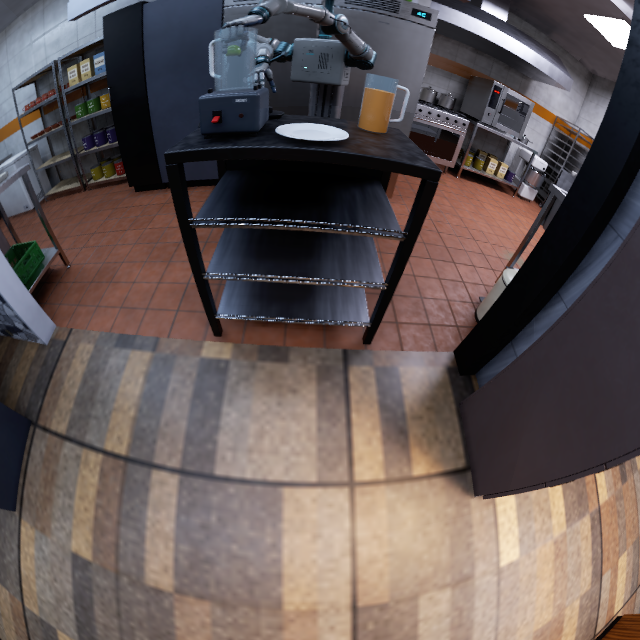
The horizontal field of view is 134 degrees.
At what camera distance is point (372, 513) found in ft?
2.84

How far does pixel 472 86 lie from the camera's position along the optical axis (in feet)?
7.88

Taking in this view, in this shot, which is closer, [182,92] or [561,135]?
[182,92]

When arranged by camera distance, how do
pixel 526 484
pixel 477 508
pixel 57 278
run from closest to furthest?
1. pixel 526 484
2. pixel 477 508
3. pixel 57 278

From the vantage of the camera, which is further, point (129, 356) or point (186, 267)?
point (186, 267)

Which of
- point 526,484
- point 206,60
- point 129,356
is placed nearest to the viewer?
point 526,484

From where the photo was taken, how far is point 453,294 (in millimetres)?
1647

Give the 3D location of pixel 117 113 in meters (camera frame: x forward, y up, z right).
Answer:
(1.412, 1.797, -1.762)

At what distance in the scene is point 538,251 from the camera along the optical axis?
760mm

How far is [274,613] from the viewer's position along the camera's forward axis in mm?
571

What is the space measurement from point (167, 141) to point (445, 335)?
262.6cm

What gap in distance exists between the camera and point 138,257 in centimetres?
157.1

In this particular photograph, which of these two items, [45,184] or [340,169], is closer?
[340,169]

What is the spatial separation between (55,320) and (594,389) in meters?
2.59

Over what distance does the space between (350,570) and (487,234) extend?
9.255 feet

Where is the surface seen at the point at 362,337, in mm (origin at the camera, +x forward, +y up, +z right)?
(1357, -88, 213)

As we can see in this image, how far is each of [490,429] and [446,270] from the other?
1.21 m

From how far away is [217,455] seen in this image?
0.94 metres

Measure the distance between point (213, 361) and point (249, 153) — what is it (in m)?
0.92

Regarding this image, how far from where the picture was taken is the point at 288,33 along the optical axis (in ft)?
3.69

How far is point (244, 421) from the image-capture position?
104.9cm

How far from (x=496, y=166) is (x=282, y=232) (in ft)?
12.67

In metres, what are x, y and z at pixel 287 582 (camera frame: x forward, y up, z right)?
(0.665, -0.961, -0.119)
